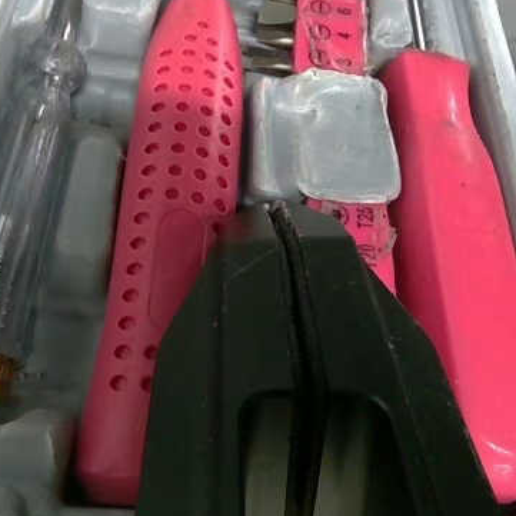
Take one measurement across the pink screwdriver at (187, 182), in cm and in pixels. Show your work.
True size ≈ 2.0 cm
Endpoints: (125, 172), (236, 191)
Size in the image = √((236 − 125)² + (191 − 172)²) = 113 px
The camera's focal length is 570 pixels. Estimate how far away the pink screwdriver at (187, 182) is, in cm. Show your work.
Distance from the camera = focal length × true size ÷ size in the image = 570 × 2.0 ÷ 113 = 10.1 cm
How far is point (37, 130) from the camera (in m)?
0.104
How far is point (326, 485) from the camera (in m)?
0.062
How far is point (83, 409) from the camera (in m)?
0.082
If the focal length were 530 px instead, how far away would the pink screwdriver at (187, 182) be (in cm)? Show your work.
Distance from the camera = focal length × true size ÷ size in the image = 530 × 2.0 ÷ 113 = 9.4 cm
